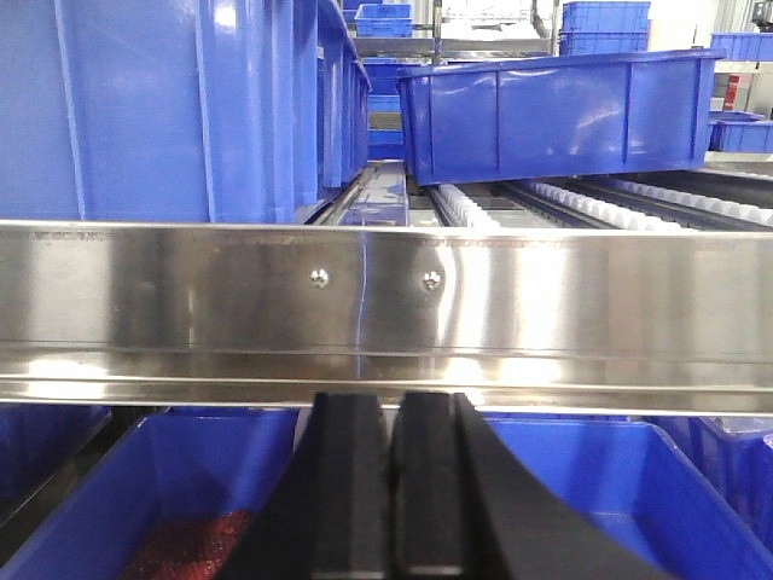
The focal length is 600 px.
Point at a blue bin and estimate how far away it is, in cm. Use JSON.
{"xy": [519, 127], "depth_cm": 90.3}
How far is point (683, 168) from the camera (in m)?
0.925
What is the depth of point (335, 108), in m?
0.632
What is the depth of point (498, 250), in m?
0.307
